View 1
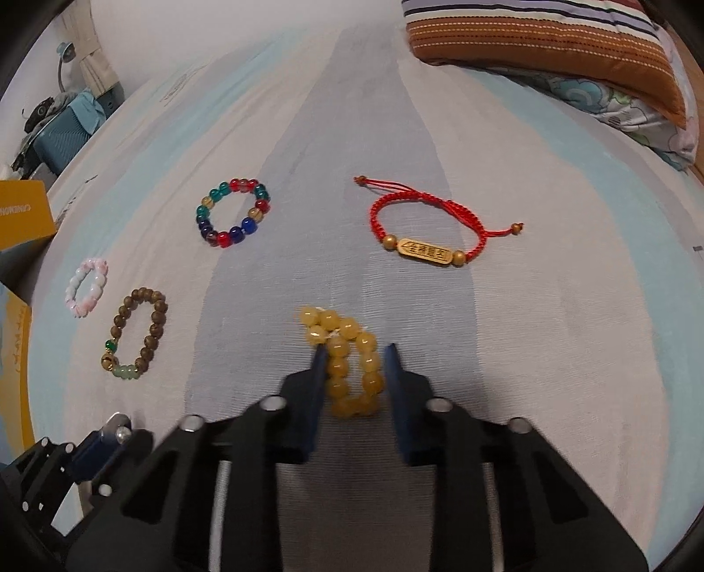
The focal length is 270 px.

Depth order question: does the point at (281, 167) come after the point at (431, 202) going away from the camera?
yes
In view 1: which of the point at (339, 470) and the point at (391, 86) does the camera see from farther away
point at (391, 86)
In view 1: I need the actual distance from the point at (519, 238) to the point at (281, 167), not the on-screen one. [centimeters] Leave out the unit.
18.7
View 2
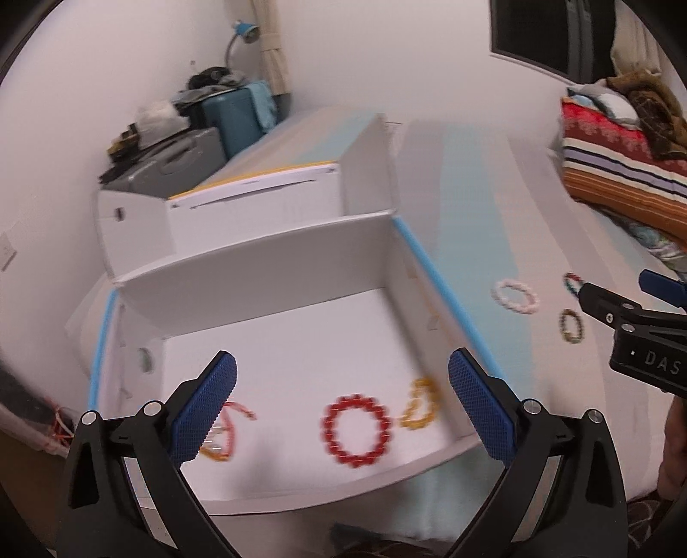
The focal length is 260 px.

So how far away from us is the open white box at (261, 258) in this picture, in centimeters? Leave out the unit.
27.0
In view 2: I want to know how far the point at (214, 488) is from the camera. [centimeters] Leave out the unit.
18.8
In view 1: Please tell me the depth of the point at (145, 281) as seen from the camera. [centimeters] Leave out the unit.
15.0
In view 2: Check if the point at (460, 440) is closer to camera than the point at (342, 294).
yes
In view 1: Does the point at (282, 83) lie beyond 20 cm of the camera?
yes
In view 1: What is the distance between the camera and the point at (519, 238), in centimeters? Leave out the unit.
14.6
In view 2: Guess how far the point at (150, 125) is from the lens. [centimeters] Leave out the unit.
58.7
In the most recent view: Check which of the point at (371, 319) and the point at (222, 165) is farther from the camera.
point at (222, 165)
